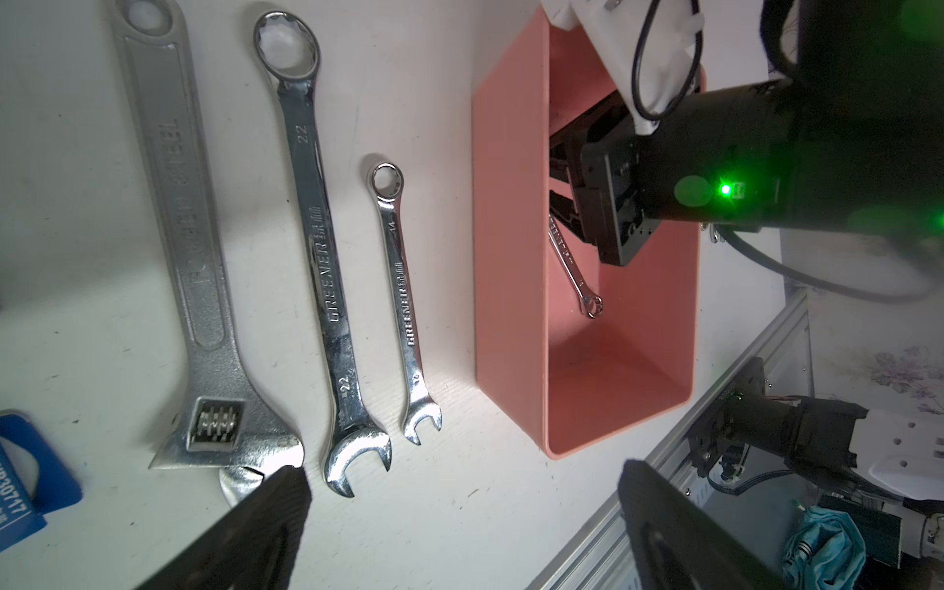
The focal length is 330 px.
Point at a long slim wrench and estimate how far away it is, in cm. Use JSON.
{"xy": [421, 408], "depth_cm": 22.8}
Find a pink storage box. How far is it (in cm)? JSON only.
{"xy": [624, 384], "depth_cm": 26.7}
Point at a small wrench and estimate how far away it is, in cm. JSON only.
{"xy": [591, 304], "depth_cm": 30.2}
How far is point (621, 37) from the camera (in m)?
0.144
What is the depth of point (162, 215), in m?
0.155
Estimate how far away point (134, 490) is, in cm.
15.9
